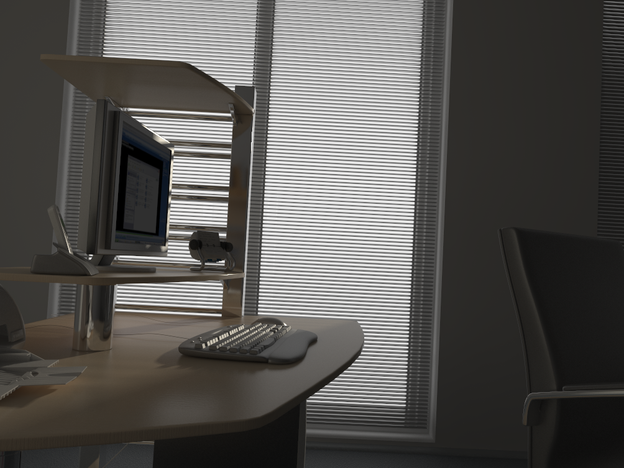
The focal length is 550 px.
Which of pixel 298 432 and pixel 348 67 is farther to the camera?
pixel 348 67

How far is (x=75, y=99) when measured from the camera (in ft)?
9.58

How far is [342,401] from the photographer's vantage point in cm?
286

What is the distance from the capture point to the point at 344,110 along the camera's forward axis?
3.06 meters

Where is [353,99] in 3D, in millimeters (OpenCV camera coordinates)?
(229, -745, 3060)

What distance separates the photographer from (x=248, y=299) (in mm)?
2879

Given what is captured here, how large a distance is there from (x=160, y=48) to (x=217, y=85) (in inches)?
63.1

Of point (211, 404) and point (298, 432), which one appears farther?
point (298, 432)

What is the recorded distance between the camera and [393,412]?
117 inches

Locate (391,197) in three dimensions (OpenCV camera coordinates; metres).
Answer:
(0.44, -0.20, 3.04)

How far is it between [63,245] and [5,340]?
0.84ft

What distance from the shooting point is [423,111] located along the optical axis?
304 cm

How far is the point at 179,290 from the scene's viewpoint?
300 cm

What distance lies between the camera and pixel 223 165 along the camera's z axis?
2.91 m

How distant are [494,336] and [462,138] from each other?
3.40 feet

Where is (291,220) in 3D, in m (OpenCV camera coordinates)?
(-0.11, -0.07, 2.91)

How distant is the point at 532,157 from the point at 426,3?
1.01 m

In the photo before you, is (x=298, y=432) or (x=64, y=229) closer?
(x=64, y=229)

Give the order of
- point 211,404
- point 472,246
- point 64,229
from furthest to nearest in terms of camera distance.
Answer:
point 472,246 → point 64,229 → point 211,404

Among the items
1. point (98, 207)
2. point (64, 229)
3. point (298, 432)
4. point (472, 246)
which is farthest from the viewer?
point (472, 246)

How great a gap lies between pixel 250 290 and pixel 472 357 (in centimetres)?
121

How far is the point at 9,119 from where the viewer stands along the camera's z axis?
9.32 feet

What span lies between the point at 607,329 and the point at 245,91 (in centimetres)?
139
